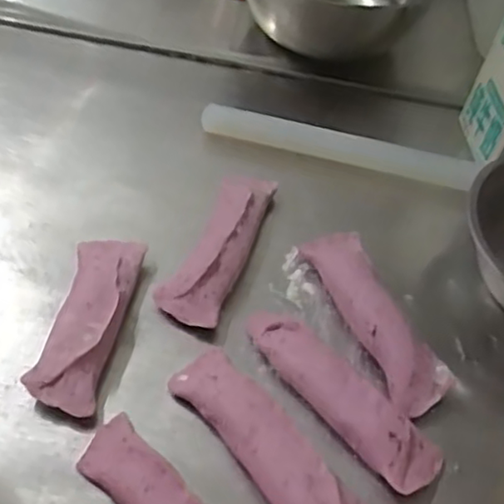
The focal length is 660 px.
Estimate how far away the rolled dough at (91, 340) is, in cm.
46.3
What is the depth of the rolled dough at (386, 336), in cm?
48.4
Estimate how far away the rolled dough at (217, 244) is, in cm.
51.4
